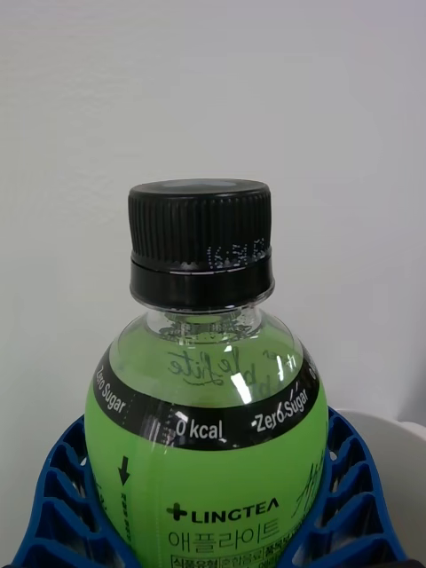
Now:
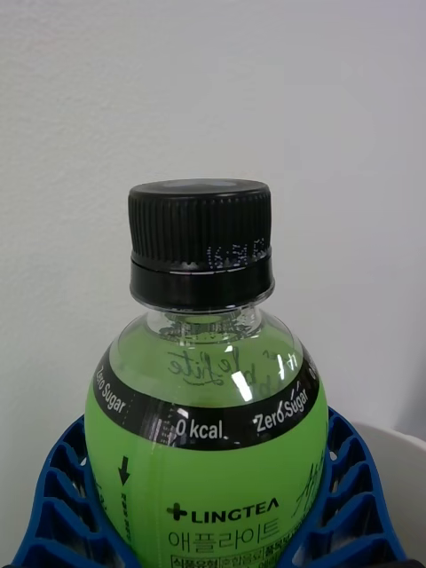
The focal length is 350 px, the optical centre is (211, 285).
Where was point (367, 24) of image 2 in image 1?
[372, 53]
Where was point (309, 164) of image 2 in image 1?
[318, 184]
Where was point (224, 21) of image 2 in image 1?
[242, 69]
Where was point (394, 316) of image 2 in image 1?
[398, 314]
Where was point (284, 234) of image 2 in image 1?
[295, 248]
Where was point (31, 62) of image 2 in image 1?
[86, 127]
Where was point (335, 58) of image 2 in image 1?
[342, 87]
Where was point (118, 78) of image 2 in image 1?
[154, 130]
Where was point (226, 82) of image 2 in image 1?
[244, 121]
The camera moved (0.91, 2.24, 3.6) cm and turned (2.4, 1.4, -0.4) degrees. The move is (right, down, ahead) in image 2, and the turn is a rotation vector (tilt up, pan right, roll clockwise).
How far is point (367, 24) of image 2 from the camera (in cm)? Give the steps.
In image 1: (372, 53)
Lens distortion: small
Corrected for the turn = (372, 53) rotated by (-2.4, -1.4, 0.4) degrees = (359, 77)
Shift in y = 77 − 24 = 53 px
Pixels from centre = 77 − 285 = -208 px
Depth = (focal length × move down − pixels from centre × move ahead) / shift = (350 × 2.24 − (-208) × 3.6) / 53 = (784 − (-748.8)) / 53 = 1532.8 / 53 = 28.9 cm
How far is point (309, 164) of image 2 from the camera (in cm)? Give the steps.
In image 1: (318, 184)
Lens distortion: small
Corrected for the turn = (318, 184) rotated by (-2.4, -1.4, 0.4) degrees = (308, 201)
Shift in y = 201 − 164 = 37 px
Pixels from centre = 201 − 285 = -84 px
Depth = (focal length × move down − pixels from centre × move ahead) / shift = (350 × 2.24 − (-84) × 3.6) / 37 = (784 − (-302.4)) / 37 = 1086.4 / 37 = 29.4 cm
